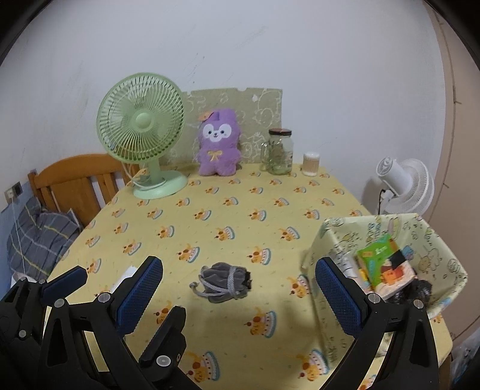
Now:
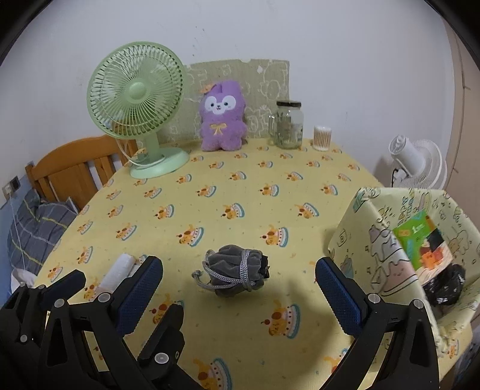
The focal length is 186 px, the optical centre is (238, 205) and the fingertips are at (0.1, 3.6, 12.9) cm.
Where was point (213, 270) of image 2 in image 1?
[207, 281]
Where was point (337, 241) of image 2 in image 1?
[309, 261]
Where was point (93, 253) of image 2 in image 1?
[102, 265]
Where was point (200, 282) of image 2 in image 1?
[196, 291]
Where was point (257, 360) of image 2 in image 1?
[240, 353]
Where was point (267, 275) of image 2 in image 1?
[249, 287]
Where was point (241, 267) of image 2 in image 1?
[228, 280]
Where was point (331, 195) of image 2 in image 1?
[313, 219]
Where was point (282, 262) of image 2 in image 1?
[264, 277]
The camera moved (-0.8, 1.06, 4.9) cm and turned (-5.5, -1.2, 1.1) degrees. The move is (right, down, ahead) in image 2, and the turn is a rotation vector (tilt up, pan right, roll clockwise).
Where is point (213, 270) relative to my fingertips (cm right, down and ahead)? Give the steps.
Same point in image 1: (207, 281)
Lens distortion: small
With the camera's turn undone = (207, 281) rotated by (5.5, 1.2, -1.1) degrees = (213, 261)
Disparity in y = 261 - 270 = -9 px, too small to triangulate
Depth ≈ 17.1 cm
Right of the camera ≈ -2.4 cm
Down from the camera ≈ 6.2 cm
Offset = (right, down, depth) - fingertips = (-2.4, 6.2, 17.1) - (0.1, 3.6, 12.9) = (-2.5, 2.6, 4.2) cm
Would the fingertips close on that exact spot? no
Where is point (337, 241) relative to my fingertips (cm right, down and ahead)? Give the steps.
Same point in image 1: (309, 261)
Lens distortion: too large to triangulate
Depth ≈ 17.6 cm
Right of the camera ≈ 10.7 cm
Down from the camera ≈ 3.8 cm
Offset = (right, down, depth) - fingertips = (10.7, 3.8, 17.6) - (0.1, 3.6, 12.9) = (10.6, 0.2, 4.7) cm
Would the fingertips close on that exact spot? no
